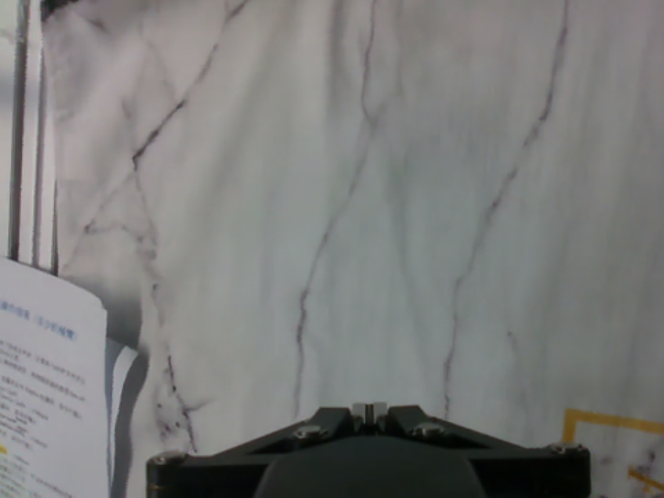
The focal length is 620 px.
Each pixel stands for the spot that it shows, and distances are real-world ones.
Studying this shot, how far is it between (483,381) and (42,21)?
1.098ft

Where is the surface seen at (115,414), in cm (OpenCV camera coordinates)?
(-13.5, 10.4, 40.8)

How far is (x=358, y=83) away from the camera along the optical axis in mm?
317

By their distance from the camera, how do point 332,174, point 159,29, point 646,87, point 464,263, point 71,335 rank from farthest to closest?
point 71,335, point 159,29, point 332,174, point 464,263, point 646,87

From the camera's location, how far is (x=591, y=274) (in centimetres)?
28.0

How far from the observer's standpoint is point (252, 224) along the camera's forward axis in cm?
35.8

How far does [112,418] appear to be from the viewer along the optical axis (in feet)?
1.344

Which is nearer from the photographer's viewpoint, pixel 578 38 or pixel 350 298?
pixel 578 38

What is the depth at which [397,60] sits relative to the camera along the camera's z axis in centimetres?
30.6

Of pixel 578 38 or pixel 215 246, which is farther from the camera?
pixel 215 246

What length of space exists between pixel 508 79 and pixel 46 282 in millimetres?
322

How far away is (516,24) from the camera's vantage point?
0.279 meters

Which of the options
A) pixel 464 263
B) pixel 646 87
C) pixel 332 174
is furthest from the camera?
pixel 332 174

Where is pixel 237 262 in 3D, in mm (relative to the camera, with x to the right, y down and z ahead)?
(-54, 8, 366)

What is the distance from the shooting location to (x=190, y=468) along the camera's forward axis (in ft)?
0.377

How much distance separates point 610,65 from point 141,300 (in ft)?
0.975

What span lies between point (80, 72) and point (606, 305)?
0.330 m

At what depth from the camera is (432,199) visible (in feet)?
1.014

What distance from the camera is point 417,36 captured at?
30.0 cm

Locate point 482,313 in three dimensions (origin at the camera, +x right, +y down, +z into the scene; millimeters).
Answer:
(75, 32, 306)

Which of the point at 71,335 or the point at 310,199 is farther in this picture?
the point at 71,335

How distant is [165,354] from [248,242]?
0.096 meters

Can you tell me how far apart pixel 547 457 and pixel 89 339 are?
1.160 feet
